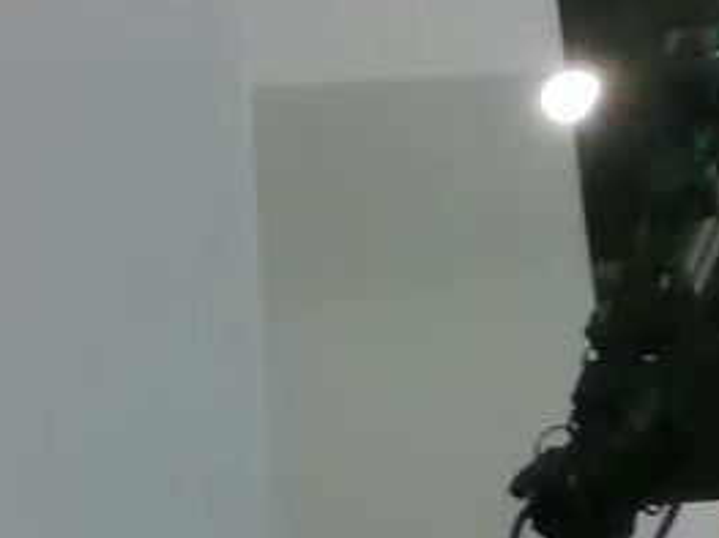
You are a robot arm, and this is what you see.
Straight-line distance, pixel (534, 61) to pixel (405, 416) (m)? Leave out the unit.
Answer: 0.52
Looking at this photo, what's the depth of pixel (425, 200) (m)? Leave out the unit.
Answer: 2.01
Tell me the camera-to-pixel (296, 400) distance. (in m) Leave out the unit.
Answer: 1.87
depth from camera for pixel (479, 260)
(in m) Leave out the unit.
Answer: 1.98
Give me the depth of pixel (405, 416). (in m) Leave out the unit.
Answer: 1.88
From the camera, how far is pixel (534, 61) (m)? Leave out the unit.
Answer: 2.12
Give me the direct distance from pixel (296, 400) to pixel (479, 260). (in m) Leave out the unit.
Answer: 0.29
